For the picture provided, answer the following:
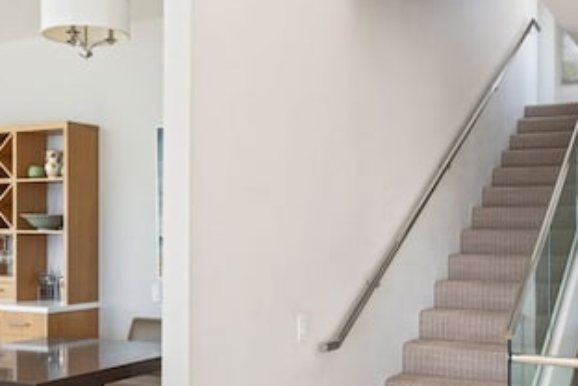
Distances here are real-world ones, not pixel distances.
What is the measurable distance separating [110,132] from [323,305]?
311cm

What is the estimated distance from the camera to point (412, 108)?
16.7ft

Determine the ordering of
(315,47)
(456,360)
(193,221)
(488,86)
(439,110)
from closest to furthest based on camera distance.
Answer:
(193,221) < (315,47) < (456,360) < (439,110) < (488,86)

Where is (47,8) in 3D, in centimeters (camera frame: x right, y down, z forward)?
(-122, -93, 417)

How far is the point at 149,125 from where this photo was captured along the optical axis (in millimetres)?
6206

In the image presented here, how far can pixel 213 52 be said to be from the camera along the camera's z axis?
3122 millimetres

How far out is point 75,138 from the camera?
6.20 meters

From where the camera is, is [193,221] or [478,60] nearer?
[193,221]

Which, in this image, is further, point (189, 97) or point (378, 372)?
point (378, 372)

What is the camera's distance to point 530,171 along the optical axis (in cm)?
662

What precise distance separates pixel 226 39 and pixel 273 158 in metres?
0.58

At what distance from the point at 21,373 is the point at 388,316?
2045 millimetres

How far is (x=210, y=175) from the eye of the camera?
308 cm

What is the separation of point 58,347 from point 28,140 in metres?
2.39

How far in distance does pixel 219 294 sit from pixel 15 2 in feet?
11.9

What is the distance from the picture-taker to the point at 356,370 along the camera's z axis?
4231mm

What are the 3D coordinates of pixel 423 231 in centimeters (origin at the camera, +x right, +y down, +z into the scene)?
(90, 26, 519)

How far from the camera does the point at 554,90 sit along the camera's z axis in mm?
9119

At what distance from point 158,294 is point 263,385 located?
2.79m

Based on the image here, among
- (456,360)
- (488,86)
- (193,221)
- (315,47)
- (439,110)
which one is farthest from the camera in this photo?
(488,86)

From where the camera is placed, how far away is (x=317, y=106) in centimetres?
390

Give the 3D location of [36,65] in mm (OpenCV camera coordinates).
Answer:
(-2092, -1050, 6812)

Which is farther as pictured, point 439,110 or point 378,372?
point 439,110
